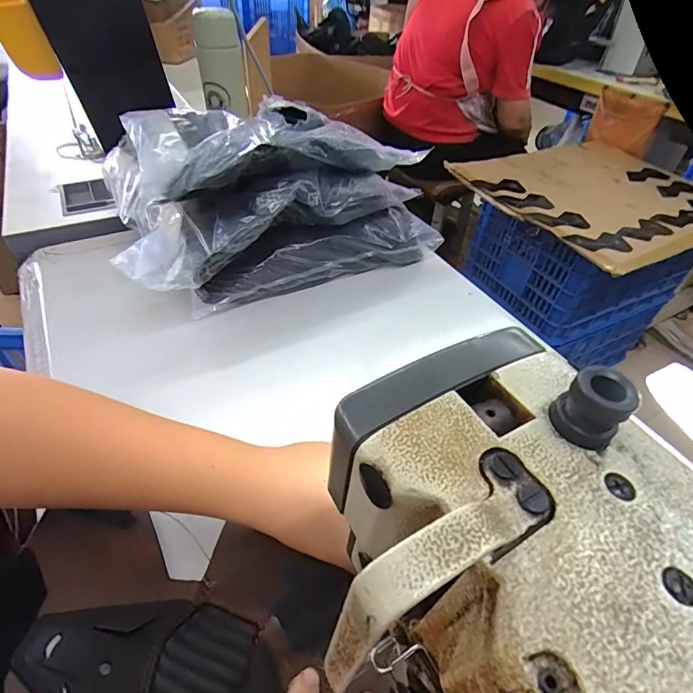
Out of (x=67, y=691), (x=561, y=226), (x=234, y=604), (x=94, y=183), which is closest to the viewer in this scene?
(x=67, y=691)

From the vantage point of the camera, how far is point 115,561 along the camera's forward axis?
0.885 ft

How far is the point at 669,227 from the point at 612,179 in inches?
11.10

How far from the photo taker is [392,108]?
4.619 ft

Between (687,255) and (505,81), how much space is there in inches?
28.47

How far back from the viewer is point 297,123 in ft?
1.504

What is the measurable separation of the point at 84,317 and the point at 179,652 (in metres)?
0.374

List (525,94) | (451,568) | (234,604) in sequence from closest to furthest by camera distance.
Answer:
(451,568) < (234,604) < (525,94)

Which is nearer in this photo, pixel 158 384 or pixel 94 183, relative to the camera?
pixel 158 384

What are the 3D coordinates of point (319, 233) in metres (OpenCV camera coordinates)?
(-0.032, -0.134, 0.491)

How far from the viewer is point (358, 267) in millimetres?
541

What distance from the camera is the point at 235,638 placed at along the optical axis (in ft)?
0.849

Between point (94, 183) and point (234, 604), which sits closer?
point (234, 604)

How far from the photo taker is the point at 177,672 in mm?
242

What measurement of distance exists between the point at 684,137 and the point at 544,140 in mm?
474

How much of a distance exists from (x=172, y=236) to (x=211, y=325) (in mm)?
102

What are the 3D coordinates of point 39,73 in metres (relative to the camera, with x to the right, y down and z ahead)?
(-0.466, -0.415, 0.631)

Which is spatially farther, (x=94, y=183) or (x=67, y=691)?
(x=94, y=183)

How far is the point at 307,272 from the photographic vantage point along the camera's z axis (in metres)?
0.499

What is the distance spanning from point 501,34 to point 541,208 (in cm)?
54.9

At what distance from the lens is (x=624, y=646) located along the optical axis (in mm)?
83

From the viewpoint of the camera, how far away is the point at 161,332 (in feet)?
1.493

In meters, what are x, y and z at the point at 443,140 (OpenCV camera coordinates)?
(0.313, -0.663, 1.341)
